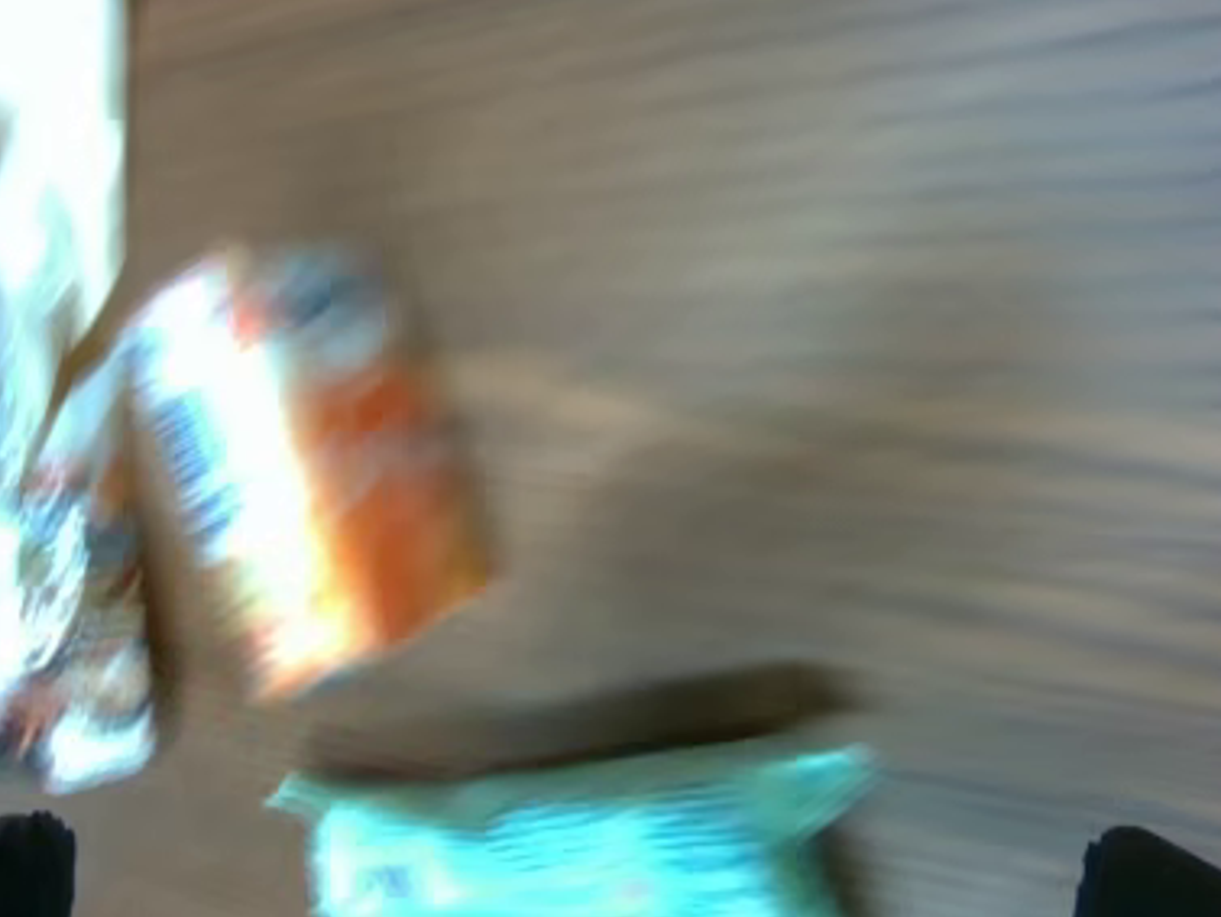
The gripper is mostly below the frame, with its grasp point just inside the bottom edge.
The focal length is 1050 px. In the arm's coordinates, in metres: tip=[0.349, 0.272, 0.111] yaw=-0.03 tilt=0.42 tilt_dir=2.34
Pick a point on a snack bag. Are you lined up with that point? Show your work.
Snack bag: at (289, 409)
Spot straight below the gripper: (767, 592)
Offset right in the image ≈ -0.074 m
Offset up in the image ≈ 0.037 m
Image right, in the arm's axes = (cos(yaw), sin(yaw)) = (cos(-0.03), sin(-0.03)) = (1.000, -0.030)
Image up, in the arm's axes = (-sin(yaw), cos(yaw)) = (0.030, 1.000)
Move = offset right × image right + offset up × image up = -0.074 × (1.000, -0.030) + 0.037 × (0.030, 1.000) = (-0.073, 0.039) m
Goal = tip + move = (0.349, 0.272) + (-0.073, 0.039) = (0.276, 0.311) m
Length of the move = √((-0.073)² + 0.039²) = 0.083 m
Lined up (within 0.02 m)? 0.083 ≥ 0.02, so no
